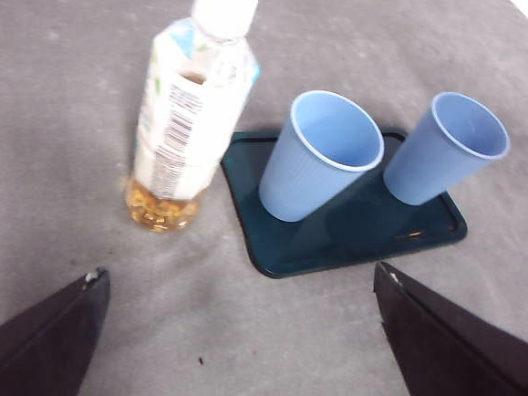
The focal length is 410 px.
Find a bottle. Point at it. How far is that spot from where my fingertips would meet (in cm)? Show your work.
Where the fingertips would meet: pixel (246, 277), depth ≈ 12.3 cm
Bottle: pixel (202, 74), depth ≈ 23.3 cm
Forward = object depth − fingertip depth = 23.3 − 12.3 = 11.0 cm
Right of the fingertips ≈ -2.4 cm
Down from the fingertips ≈ -8.8 cm
Total distance = √(forward² + right² + down²) = √(11.0² + (-2.4)² + (-8.8)²) = 14.3 cm
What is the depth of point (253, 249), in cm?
36.5
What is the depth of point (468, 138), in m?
0.436
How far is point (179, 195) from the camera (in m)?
0.308
